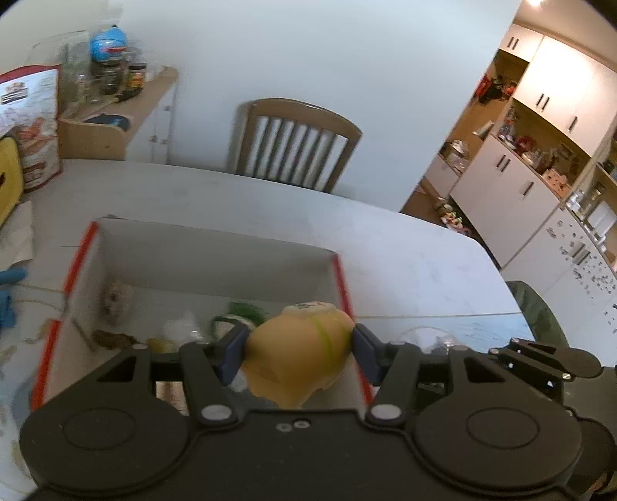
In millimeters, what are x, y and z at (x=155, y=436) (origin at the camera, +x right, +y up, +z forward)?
(-32, -37, 48)

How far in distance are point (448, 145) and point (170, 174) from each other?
2987 mm

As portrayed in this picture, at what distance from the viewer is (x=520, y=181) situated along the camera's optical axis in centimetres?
179.1

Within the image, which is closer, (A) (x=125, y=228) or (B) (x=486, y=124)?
(A) (x=125, y=228)

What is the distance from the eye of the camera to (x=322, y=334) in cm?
12.7

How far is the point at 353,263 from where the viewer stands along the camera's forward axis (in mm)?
495

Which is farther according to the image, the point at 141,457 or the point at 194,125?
the point at 194,125

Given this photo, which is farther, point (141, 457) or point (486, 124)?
point (486, 124)

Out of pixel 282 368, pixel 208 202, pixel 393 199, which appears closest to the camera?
pixel 282 368

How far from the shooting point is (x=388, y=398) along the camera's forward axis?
0.211 feet

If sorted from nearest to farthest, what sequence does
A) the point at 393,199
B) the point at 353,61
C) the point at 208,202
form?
the point at 208,202 < the point at 353,61 < the point at 393,199

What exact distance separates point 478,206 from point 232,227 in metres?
2.504

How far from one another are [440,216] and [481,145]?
867 mm

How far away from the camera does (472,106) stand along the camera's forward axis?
7.782 ft

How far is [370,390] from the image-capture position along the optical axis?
23.3 centimetres

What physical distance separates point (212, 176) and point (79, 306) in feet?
1.249

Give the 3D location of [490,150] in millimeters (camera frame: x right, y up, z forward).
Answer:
(1705, 1024, 2060)

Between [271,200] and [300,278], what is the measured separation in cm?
23.5

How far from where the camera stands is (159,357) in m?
0.087

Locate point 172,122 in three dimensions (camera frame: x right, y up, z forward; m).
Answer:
(-0.524, 0.567, 0.977)

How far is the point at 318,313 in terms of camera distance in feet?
0.463

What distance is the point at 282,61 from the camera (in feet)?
2.901

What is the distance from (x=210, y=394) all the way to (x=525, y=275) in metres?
2.430
